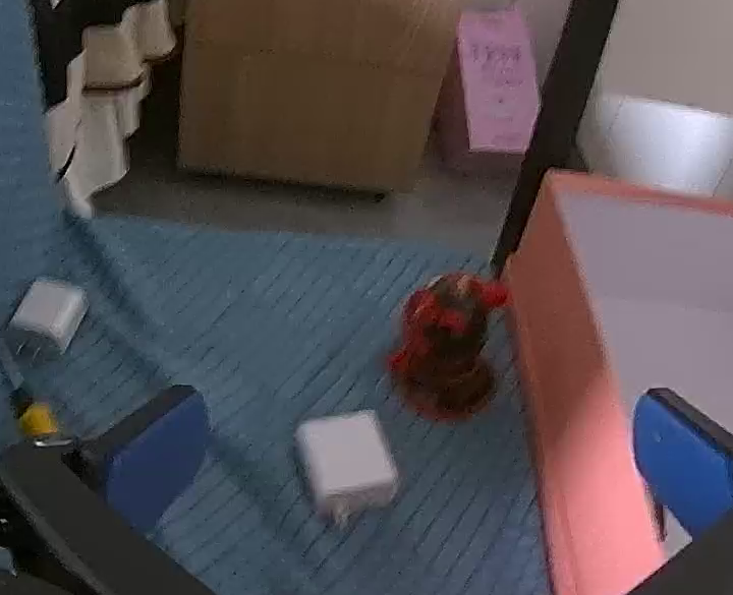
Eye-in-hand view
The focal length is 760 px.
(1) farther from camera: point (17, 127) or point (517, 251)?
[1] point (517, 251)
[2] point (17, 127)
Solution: 1
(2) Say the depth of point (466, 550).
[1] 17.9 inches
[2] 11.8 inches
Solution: 1
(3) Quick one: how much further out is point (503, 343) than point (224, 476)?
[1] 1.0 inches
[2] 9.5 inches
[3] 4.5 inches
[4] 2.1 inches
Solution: 3
